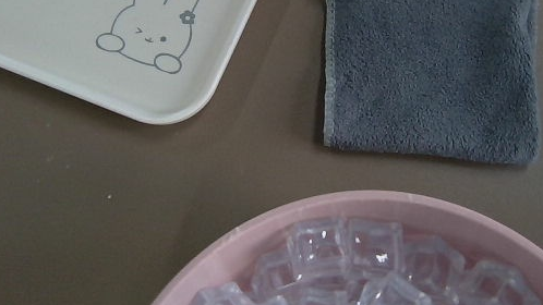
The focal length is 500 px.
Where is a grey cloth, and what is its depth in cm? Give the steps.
Location: (431, 49)
Edges: (326, 65), (534, 65)
Size in the image = 534 - 326 = 208 px
Physical size ≈ 12.0 cm
Depth = focal length · physical size / size in the image = 500 · 12.0 / 208 = 28.8 cm
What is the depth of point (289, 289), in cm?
22.1
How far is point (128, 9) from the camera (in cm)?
33.2
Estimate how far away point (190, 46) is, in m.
0.322
